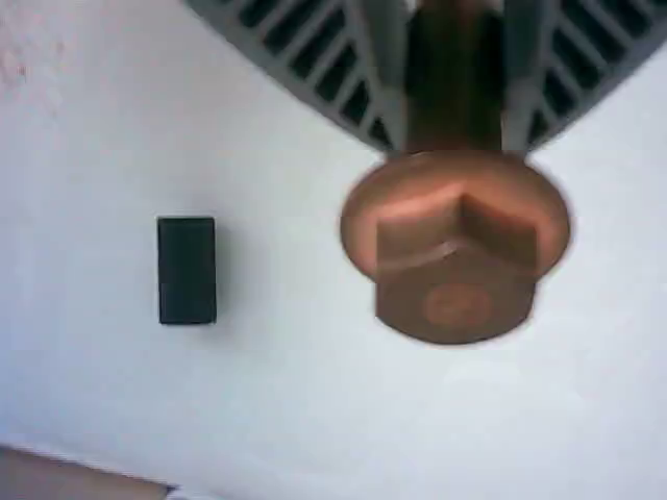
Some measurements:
Q: How far back from the lens is pixel x=154, y=330?
A: about 28.1 cm
Q: Would pixel x=323, y=345 be more than 40 cm from the camera in this shot?
A: no
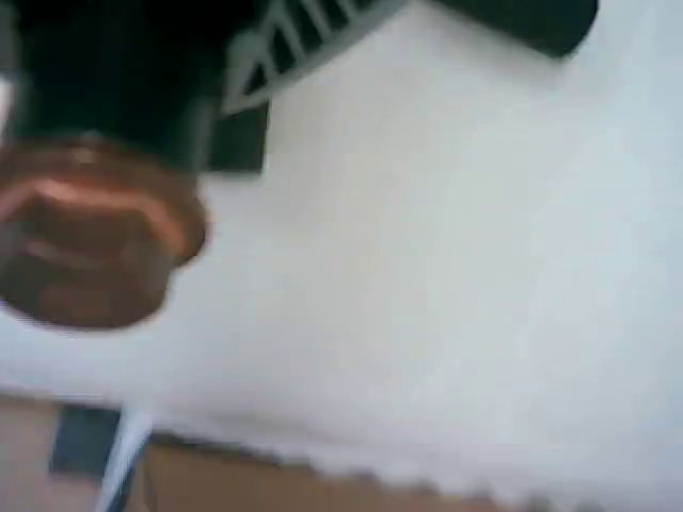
Q: How far back from the lens is pixel x=549, y=308?
A: about 23.4 cm
Q: Would pixel x=361, y=460 be more than 40 cm from the camera in this shot?
A: no
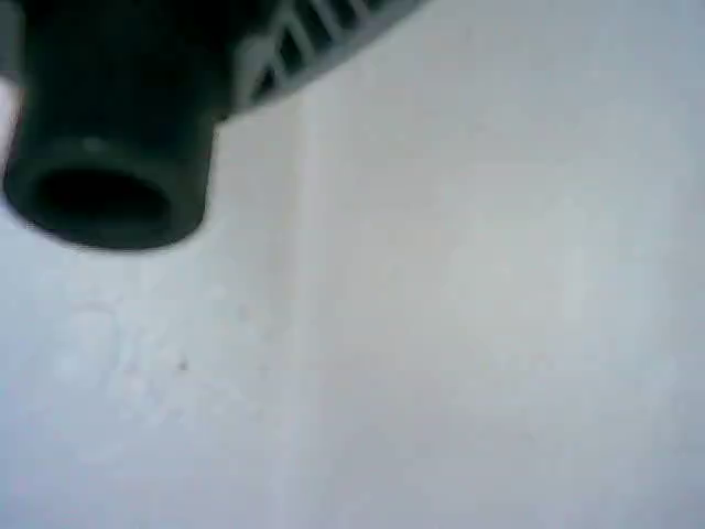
Q: How far back from the lens is pixel x=700, y=265?
A: about 21.1 cm
Q: Would pixel x=700, y=370 be more than 27 cm from the camera in this shot?
A: no
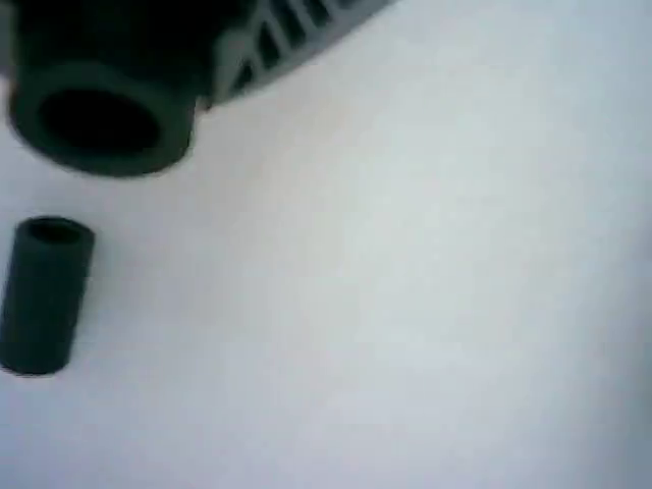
Q: How far back from the lens is pixel x=618, y=456?
A: about 19.2 cm
Q: Would pixel x=628, y=456 be more than 50 cm from the camera in this shot?
A: no
